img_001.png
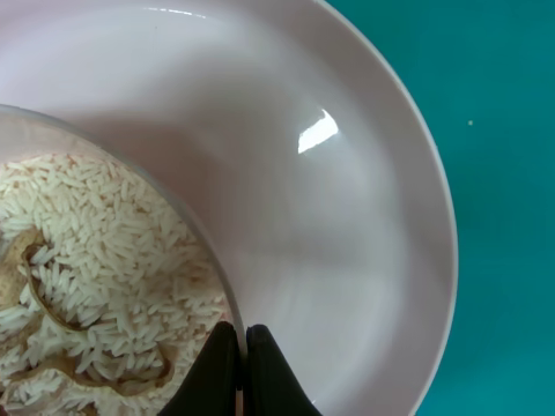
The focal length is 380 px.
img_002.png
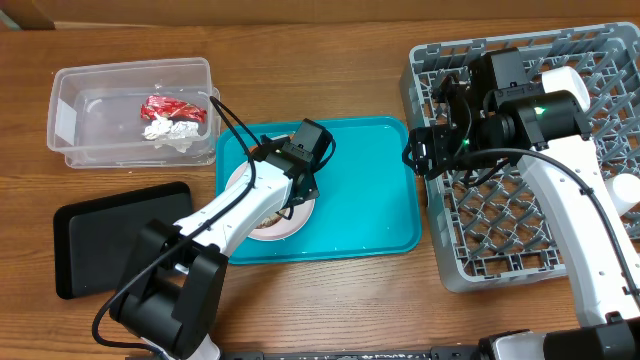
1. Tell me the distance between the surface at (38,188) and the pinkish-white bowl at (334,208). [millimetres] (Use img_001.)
94
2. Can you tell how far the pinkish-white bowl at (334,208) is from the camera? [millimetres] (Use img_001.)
124
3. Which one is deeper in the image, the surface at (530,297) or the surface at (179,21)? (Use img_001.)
surface at (530,297)
